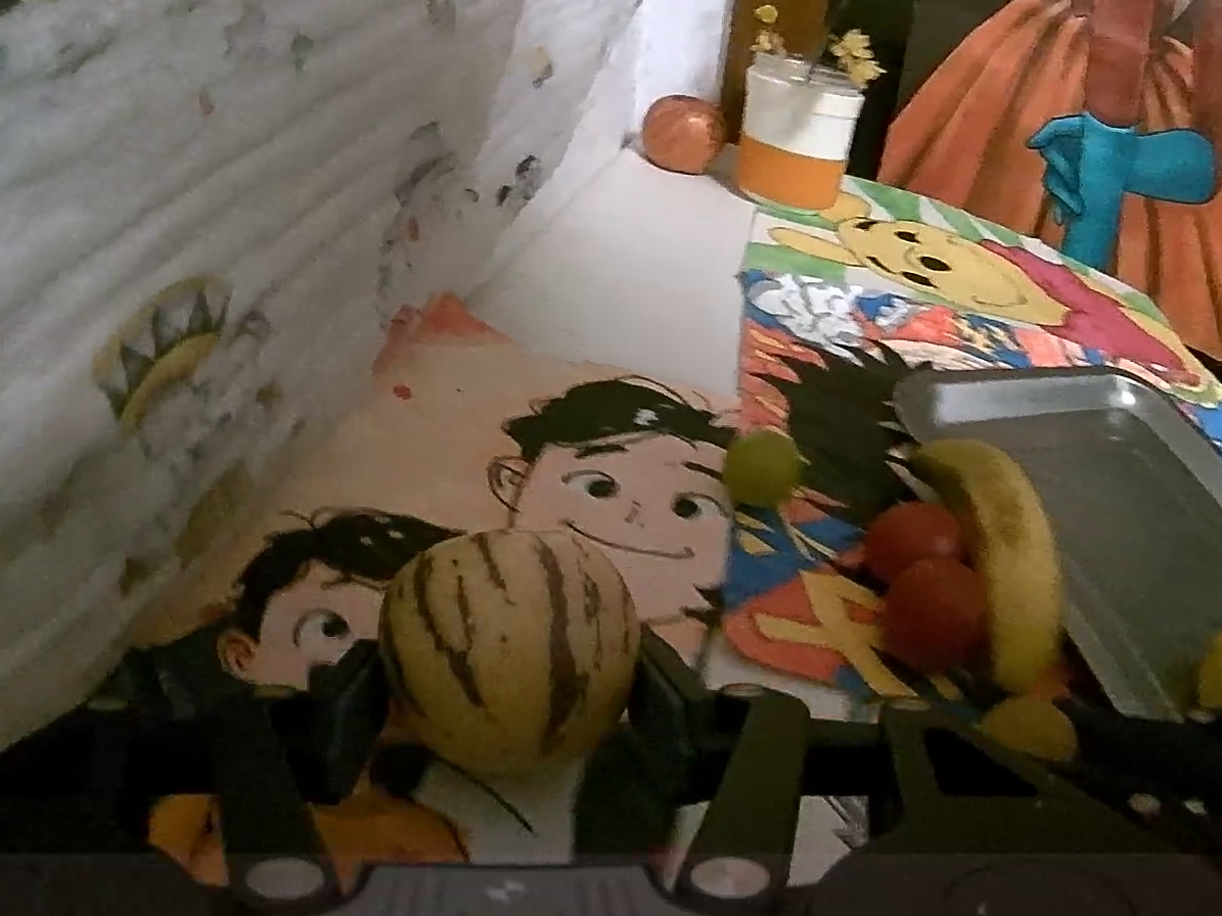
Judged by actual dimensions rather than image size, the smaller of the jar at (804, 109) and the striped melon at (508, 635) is the striped melon.
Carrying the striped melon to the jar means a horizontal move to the right in the frame.
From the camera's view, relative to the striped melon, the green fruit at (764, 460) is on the right.
